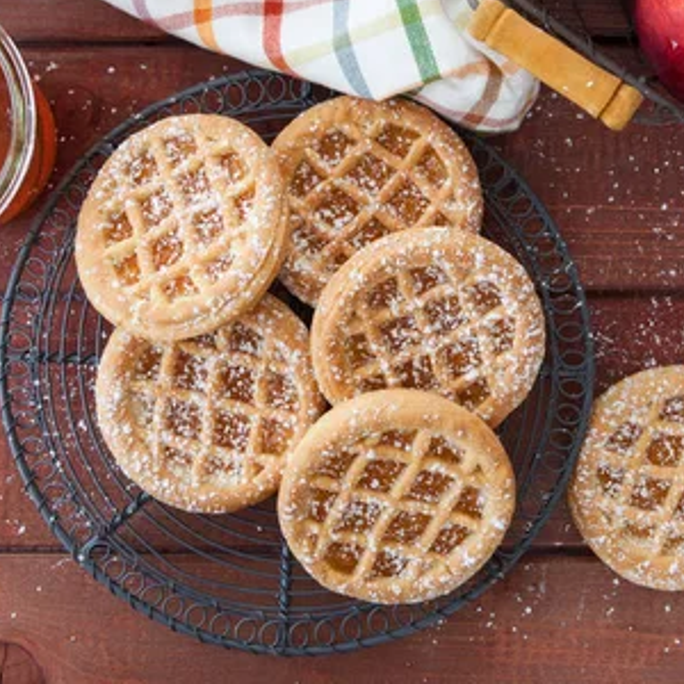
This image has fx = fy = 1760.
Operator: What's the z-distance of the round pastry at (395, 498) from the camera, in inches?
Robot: 24.0 in
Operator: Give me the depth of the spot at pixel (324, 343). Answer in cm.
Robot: 60.5 cm
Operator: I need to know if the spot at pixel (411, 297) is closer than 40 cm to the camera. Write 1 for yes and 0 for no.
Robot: 0
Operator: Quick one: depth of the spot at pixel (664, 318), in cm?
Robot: 65.7 cm
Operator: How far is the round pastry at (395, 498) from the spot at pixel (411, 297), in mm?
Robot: 69 mm
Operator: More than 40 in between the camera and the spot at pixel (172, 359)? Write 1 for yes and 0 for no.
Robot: 0
